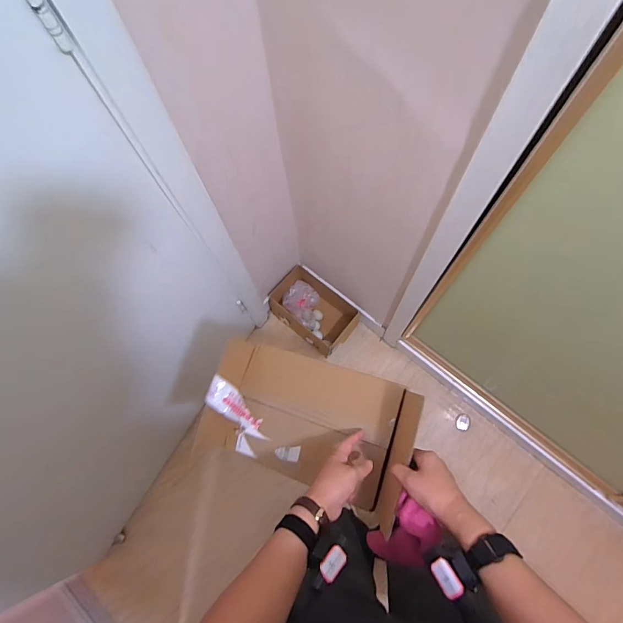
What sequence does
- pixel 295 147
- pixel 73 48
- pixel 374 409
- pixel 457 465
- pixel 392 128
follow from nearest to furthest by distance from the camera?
pixel 73 48
pixel 392 128
pixel 374 409
pixel 295 147
pixel 457 465

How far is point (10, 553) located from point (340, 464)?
81.1 cm

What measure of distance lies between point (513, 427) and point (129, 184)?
4.177ft

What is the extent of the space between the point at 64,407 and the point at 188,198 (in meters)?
0.481

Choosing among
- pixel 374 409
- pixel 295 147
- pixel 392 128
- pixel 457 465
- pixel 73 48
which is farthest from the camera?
pixel 457 465

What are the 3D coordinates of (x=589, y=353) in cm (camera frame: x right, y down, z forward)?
(75.7, 11.5, 104.2)

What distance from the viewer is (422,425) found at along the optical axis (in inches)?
52.12

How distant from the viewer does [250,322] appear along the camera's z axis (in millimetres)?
1392

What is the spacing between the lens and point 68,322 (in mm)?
652

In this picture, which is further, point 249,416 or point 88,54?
point 249,416

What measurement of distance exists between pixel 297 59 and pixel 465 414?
1.165m

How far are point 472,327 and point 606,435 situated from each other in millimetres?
454

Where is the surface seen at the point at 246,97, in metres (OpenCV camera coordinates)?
(-0.122, -0.400, 0.715)

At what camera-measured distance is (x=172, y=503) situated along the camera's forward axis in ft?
4.167

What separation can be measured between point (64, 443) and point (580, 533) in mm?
1465

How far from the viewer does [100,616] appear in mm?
1123

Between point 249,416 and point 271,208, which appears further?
point 271,208

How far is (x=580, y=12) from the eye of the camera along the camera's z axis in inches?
12.90

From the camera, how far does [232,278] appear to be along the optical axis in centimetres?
104.6

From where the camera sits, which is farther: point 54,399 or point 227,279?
point 227,279

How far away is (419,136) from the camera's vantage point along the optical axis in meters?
0.569

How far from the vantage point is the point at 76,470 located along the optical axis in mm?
912

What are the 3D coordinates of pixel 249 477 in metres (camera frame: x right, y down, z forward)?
(-0.209, 0.560, 1.292)
